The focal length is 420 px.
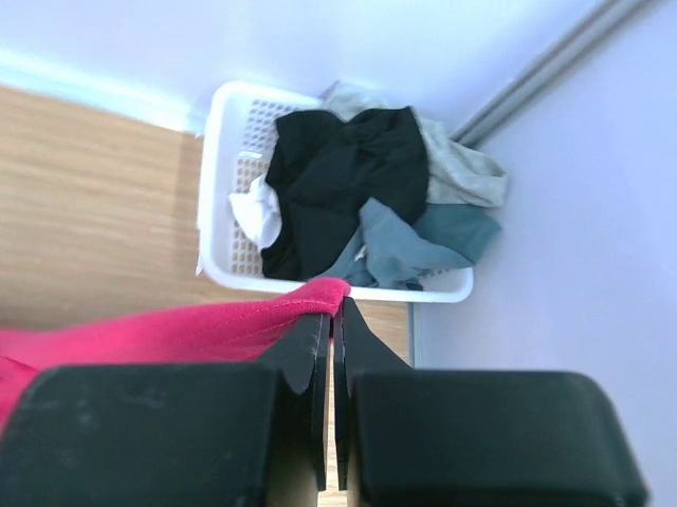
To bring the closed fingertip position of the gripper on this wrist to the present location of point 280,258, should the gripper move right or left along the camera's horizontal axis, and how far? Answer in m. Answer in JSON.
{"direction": "left", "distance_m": 0.068}

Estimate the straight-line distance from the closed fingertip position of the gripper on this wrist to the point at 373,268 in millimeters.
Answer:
343

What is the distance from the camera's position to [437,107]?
57.2 cm

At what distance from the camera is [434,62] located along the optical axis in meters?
0.499

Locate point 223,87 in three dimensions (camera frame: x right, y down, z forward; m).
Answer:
(-0.142, -0.202, 0.502)

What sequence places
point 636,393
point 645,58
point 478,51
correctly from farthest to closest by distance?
1. point 478,51
2. point 645,58
3. point 636,393

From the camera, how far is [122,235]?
0.497 metres

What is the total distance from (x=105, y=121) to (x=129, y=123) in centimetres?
2.9

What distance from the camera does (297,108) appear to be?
0.544m

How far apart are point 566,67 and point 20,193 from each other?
640mm

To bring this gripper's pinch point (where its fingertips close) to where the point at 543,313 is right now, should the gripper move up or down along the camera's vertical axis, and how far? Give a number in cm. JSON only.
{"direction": "down", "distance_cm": 4.7}

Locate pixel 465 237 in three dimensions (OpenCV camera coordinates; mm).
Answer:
(162, -20, 532)

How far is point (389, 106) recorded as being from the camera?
21.82 inches

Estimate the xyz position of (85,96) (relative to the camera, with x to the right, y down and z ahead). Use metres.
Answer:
(-0.334, -0.205, 0.536)

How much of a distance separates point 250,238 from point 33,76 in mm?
339

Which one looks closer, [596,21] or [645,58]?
[645,58]

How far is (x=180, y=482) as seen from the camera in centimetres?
2.9

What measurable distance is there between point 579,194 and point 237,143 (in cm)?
42.5

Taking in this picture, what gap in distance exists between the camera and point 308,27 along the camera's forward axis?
0.458 meters

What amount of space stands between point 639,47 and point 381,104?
0.276m

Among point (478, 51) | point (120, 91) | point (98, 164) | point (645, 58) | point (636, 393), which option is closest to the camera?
point (636, 393)

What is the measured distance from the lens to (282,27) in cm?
45.9

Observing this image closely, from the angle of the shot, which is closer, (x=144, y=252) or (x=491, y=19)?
(x=491, y=19)

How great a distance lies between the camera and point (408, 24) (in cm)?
45.2

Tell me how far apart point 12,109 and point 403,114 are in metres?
0.473

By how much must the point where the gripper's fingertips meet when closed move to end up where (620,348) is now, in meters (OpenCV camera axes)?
(0.252, 0.067, 0.216)
